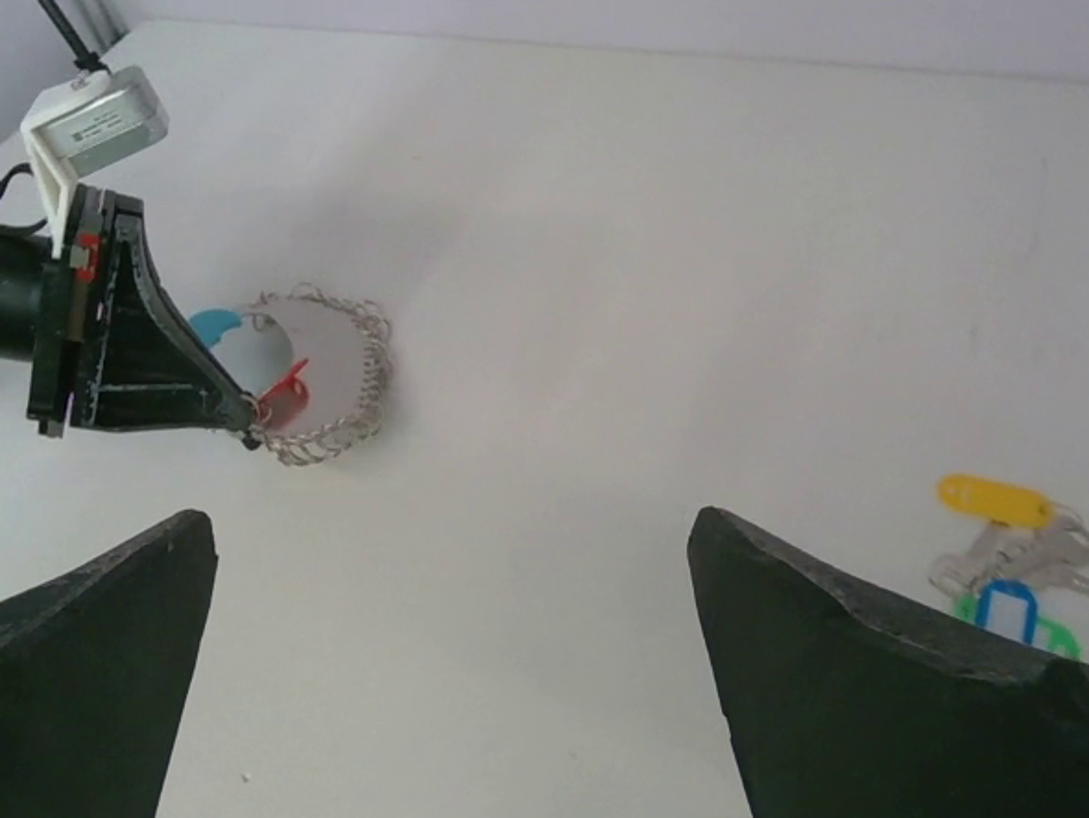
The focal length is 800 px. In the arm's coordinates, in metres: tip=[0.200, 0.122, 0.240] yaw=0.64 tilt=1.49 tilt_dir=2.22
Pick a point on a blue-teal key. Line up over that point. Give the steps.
Blue-teal key: at (1014, 613)
Spot straight below the gripper: (556, 779)
Gap right in the picture ≈ 0.209 m
Gap up in the picture ≈ 0.058 m
Picture right, in the arm's axes = (cos(yaw), sin(yaw)) = (cos(0.64), sin(0.64)) = (0.802, 0.597)
Picture up, in the arm's axes = (-sin(yaw), cos(yaw)) = (-0.597, 0.802)
Move = gap right × picture right + gap up × picture up = 0.209 × (0.802, 0.597) + 0.058 × (-0.597, 0.802) = (0.133, 0.171) m
New position = tip + move = (0.200, 0.122) + (0.133, 0.171) = (0.333, 0.293) m
Length of the move = √(0.133² + 0.171²) = 0.217 m
Lined up before the move (within 0.02 m)? 0.217 ≥ 0.02, so no
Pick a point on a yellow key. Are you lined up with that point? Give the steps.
Yellow key: at (993, 495)
Spot straight below the gripper: (556, 779)
Gap right in the picture ≈ 0.225 m
Gap up in the picture ≈ 0.121 m
Picture right, in the arm's axes = (cos(yaw), sin(yaw)) = (cos(0.64), sin(0.64)) = (0.802, 0.597)
Picture up, in the arm's axes = (-sin(yaw), cos(yaw)) = (-0.597, 0.802)
Move = gap right × picture right + gap up × picture up = 0.225 × (0.802, 0.597) + 0.121 × (-0.597, 0.802) = (0.108, 0.231) m
New position = tip + move = (0.200, 0.122) + (0.108, 0.231) = (0.308, 0.353) m
Length of the move = √(0.108² + 0.231²) = 0.255 m
Lined up (within 0.02 m)? 0.255 ≥ 0.02, so no
